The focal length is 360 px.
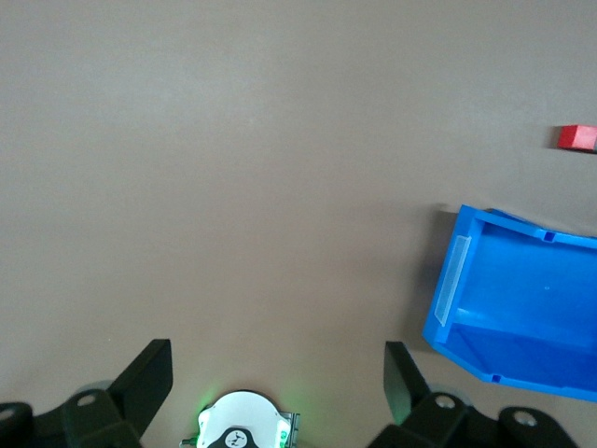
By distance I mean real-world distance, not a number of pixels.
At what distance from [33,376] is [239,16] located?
0.764m

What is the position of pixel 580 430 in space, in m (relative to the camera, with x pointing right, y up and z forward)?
(0.527, -0.382, 0.679)

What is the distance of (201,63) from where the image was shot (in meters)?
0.566

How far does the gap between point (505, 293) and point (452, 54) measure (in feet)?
1.354

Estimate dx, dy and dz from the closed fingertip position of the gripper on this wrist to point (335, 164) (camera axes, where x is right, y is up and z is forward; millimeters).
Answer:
(66, 165, 426)

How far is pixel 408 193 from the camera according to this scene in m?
0.596

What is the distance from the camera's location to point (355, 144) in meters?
0.583

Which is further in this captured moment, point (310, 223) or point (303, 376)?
point (303, 376)

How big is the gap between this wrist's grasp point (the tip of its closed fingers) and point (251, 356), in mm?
543

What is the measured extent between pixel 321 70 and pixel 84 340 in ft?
2.125

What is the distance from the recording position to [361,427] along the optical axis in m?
0.696

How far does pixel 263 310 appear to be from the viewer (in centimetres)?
65.0

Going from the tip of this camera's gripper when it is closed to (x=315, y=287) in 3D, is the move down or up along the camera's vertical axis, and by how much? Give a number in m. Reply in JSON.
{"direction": "down", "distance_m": 0.041}

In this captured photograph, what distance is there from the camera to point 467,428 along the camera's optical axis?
9.8 centimetres

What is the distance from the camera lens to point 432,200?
597 millimetres

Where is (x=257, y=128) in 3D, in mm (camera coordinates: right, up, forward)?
(-70, 161, 583)

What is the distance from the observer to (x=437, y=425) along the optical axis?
0.095m

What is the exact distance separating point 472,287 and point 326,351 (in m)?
0.286

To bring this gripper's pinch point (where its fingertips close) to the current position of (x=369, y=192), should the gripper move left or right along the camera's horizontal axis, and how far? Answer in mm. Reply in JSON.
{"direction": "right", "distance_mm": 123}

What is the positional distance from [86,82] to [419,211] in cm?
58.3

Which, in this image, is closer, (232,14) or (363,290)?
(232,14)

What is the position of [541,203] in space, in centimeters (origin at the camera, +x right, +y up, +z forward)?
(39.8, 4.0, 59.4)

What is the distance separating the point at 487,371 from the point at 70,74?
2.610 feet

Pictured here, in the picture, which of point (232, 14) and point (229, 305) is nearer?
point (232, 14)

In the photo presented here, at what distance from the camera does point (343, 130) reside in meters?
0.579
